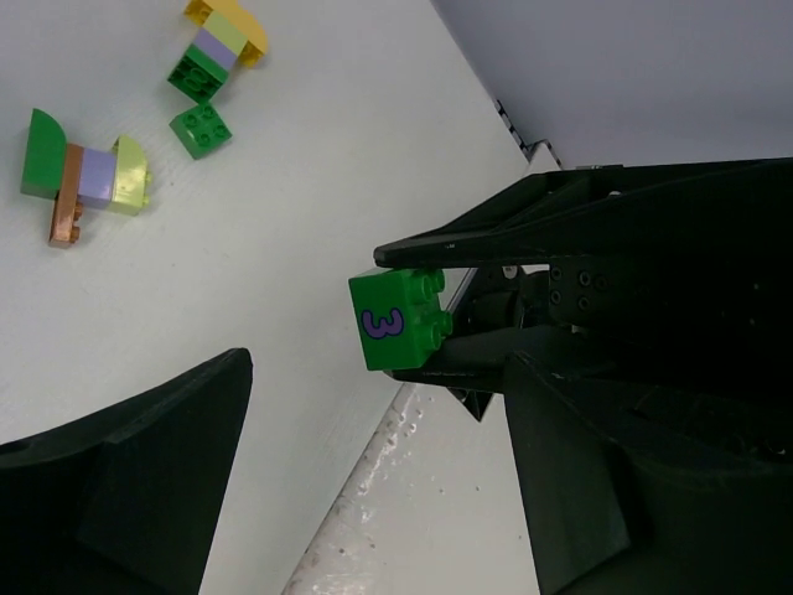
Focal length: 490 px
Question: quick check: the green brick @ (196, 74) to the left of gripper?
Answer: Yes.

Question: Is the green brick @ (196, 74) down or up from the brown lego @ (67, 211) as it appears in the image?
Answer: Up.

Question: From the camera's view, to reach the green brick @ (196, 74), which way must the brown lego @ (67, 211) travel horizontally?
Answer: Right.

Question: Does the green lego @ (403, 322) have to move farther from or closer to the camera to get to the brown lego @ (67, 211)?
Answer: Farther.

Question: Down or up in the picture: which way must the green brick @ (196, 74) go to end up at the green lego @ (403, 322)?
Answer: Down.

Question: Would the gripper fingertips undershoot the green brick @ (196, 74) given a forward move of 60 cm?
Answer: No.

